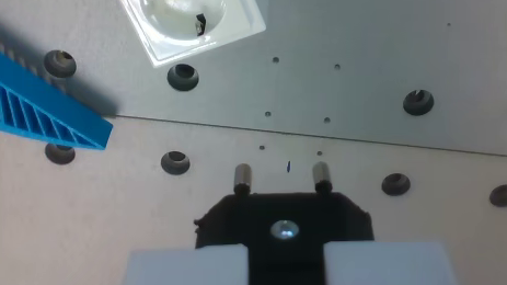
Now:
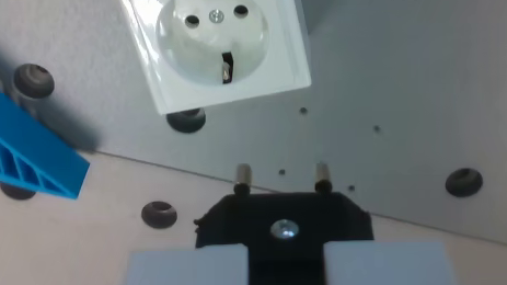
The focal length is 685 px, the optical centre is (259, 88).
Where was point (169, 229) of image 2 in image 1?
[185, 174]
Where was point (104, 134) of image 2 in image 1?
[121, 100]
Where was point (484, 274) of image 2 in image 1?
[452, 181]
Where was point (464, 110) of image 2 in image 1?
[405, 41]
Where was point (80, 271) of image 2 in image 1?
[119, 220]
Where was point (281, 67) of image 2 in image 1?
[240, 17]
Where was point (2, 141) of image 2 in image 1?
[41, 109]
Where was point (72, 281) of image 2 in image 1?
[114, 230]
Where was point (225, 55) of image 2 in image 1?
[198, 16]
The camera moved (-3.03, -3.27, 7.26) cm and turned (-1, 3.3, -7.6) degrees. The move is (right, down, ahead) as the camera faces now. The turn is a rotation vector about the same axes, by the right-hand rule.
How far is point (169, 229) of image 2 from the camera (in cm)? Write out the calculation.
In image 1: (185, 174)
Lens distortion: small
With the camera's turn undone = (185, 174) rotated by (1, -3.3, 7.6) degrees = (135, 149)
Parallax in y = 149 - 229 = -80 px
Pixels from centre = 149 - 88 = 61 px
Depth = (focal length * move down - pixels from centre * move ahead) / parallax = (685 * (-3.27) - 61 * 7.26) / (-80) = (-2239.95 - 442.86) / (-80) = -2682.81 / (-80) = 33.5 cm
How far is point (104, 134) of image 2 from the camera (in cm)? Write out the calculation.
In image 1: (121, 100)
Lens distortion: small
With the camera's turn undone = (121, 100) rotated by (1, -3.3, 7.6) degrees = (80, 67)
Parallax in y = 67 - 134 = -67 px
Pixels from centre = 67 - 88 = -21 px
Depth = (focal length * move down - pixels from centre * move ahead) / parallax = (685 * (-3.27) - (-21) * 7.26) / (-67) = (-2239.95 - (-152.46)) / (-67) = -2087.49 / (-67) = 31.2 cm
